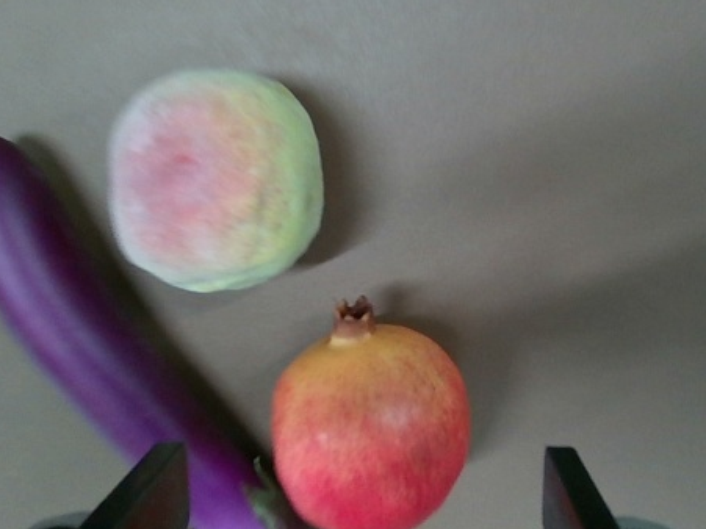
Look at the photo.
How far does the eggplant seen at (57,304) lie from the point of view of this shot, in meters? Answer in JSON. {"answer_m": 0.238}
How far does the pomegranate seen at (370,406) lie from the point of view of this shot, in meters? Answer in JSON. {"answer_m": 0.198}
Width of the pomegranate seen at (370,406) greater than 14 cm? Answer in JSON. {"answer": false}
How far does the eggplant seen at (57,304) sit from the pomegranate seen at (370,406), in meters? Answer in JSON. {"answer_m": 0.136}
